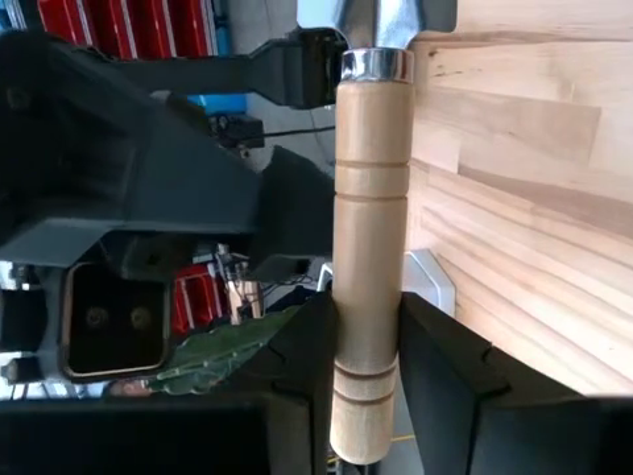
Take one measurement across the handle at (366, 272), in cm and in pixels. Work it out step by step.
True size ~ 1.5 cm
Endpoints: (334, 272), (401, 273)
Size in the image = sqrt((401 - 334)**2 + (273 - 272)**2) = 67 px
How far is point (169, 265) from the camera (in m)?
0.168
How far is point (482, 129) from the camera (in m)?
0.443
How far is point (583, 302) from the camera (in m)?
0.379
